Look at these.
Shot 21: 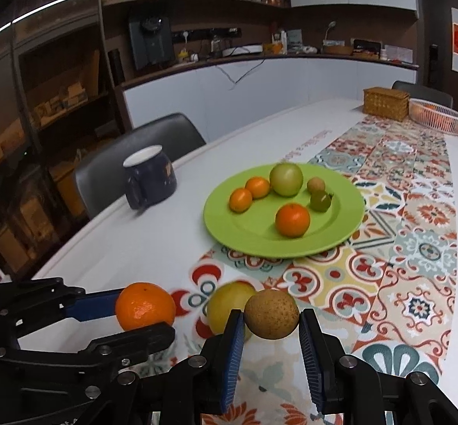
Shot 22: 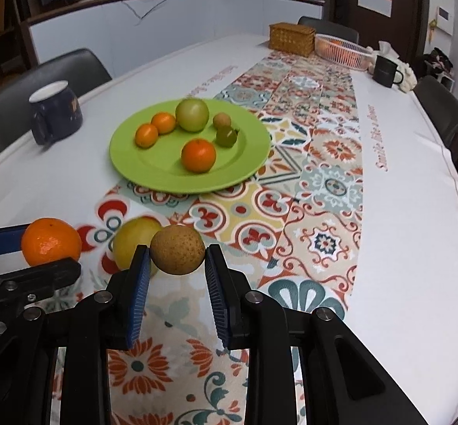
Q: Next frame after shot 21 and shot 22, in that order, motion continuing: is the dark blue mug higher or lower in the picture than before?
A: higher
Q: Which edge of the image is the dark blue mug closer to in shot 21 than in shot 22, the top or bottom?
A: bottom
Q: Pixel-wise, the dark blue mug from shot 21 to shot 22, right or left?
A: left
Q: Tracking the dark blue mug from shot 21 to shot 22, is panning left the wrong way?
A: no
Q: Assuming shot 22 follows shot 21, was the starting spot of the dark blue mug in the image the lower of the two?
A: yes
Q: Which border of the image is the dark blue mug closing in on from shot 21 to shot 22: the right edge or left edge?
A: left edge
